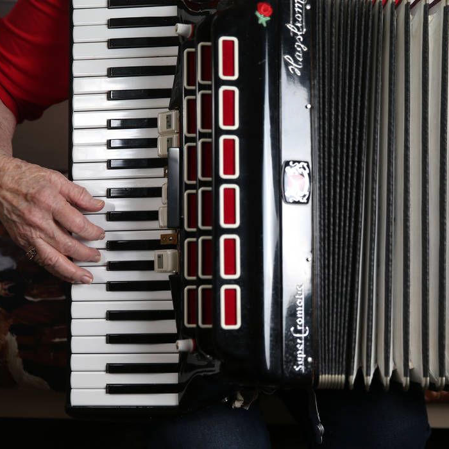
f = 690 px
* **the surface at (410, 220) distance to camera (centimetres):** 69.4
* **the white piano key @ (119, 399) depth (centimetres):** 75.9
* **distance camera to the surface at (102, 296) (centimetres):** 75.5
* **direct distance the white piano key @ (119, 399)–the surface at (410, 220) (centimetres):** 36.9
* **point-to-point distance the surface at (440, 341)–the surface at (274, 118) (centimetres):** 27.8
